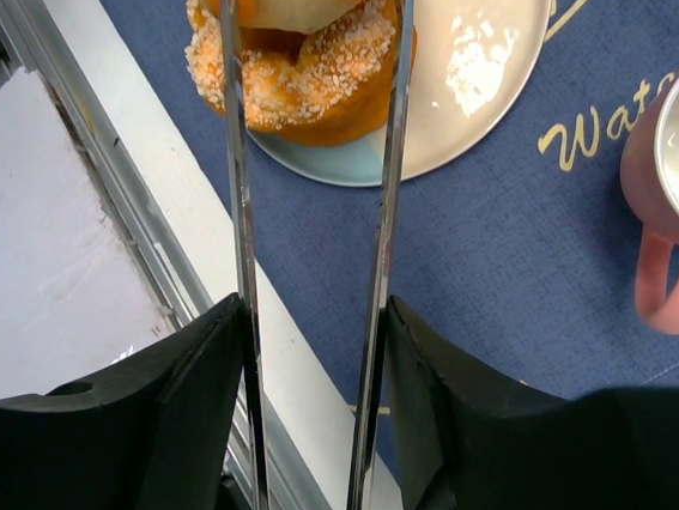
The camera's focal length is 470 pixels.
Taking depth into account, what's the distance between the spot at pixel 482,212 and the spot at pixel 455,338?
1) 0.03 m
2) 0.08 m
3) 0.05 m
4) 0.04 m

2) 0.08 m

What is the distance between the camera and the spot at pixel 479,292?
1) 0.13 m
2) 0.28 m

2) 0.28 m

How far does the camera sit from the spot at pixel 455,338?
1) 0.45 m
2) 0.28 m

2) 0.28 m

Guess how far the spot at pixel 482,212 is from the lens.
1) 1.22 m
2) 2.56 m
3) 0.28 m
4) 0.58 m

3) 0.28 m

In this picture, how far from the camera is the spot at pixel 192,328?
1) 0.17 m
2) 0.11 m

2) 0.11 m

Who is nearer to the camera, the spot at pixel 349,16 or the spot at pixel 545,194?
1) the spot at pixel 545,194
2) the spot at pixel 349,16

2) the spot at pixel 349,16

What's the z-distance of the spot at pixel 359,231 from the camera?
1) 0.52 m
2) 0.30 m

2) 0.30 m

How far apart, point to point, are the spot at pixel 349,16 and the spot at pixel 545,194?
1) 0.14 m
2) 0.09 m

1) 0.14 m

